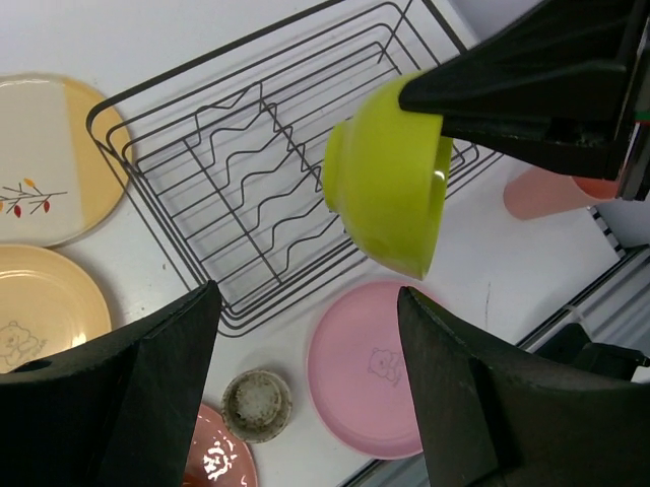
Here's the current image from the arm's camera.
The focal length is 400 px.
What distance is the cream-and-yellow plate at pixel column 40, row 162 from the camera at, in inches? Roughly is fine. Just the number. 17
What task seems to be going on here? A robot gripper seems to be placing a bowl into a dish rack.
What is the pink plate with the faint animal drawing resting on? The white tabletop
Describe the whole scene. A black gripper holds a green bowl above a dark wire dish rack on a white surface. Around the rack are several plates in yellow, cream, pink and reddish tones, along with a small greyish round container and a pinkish cup. Black gripper fingers also reach in from the bottom of the view.
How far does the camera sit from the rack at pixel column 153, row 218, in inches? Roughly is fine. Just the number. 18
